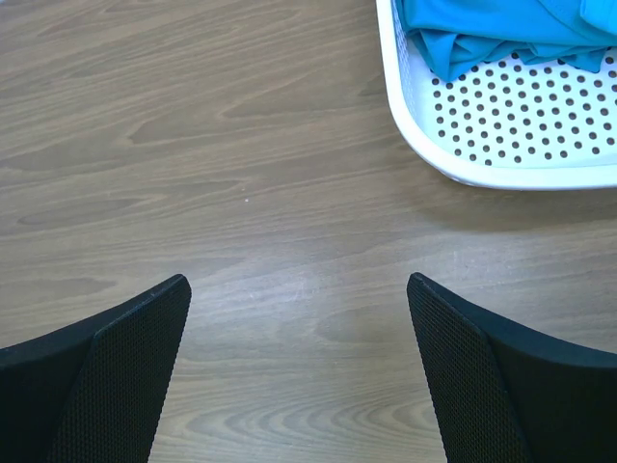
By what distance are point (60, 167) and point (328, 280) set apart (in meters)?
0.32

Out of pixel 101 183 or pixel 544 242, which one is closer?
pixel 544 242

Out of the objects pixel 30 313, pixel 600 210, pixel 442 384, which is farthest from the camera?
pixel 30 313

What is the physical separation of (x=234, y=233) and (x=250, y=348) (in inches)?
3.96

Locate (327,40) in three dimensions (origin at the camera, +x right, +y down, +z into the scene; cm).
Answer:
(1.5, -18.3, 35.7)

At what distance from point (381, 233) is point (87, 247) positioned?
11.48 inches

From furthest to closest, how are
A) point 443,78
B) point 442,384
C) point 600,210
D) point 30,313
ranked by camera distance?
point 30,313 → point 443,78 → point 600,210 → point 442,384

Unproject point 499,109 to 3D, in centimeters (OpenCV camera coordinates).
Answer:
(15.0, -9.9, 29.9)

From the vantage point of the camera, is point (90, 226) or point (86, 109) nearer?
point (90, 226)

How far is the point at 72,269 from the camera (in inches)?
14.87

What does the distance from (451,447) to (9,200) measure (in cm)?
49.8

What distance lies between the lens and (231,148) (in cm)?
35.9

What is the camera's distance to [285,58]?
364mm

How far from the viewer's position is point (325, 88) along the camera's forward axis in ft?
1.14

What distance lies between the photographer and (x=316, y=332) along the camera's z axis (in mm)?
307

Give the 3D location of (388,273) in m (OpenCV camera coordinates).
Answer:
(0.061, 0.032, 0.301)

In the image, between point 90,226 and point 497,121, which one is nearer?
point 497,121

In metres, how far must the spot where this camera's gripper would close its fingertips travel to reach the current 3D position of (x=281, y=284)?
0.17

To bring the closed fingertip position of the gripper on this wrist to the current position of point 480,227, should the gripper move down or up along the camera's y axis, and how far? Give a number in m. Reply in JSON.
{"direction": "up", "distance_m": 0.025}

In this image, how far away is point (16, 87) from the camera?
1.473ft

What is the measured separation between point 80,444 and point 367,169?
27.9 cm

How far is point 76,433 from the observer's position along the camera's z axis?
0.08m

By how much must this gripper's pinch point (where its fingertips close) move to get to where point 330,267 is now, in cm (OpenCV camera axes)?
(2.2, 0.9, 16.5)

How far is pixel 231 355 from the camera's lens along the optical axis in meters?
0.32

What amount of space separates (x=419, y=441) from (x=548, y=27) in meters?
0.31

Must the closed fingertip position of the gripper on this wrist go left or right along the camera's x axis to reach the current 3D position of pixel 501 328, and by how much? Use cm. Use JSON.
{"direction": "right", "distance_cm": 5.2}

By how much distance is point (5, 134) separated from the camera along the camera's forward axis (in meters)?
0.44
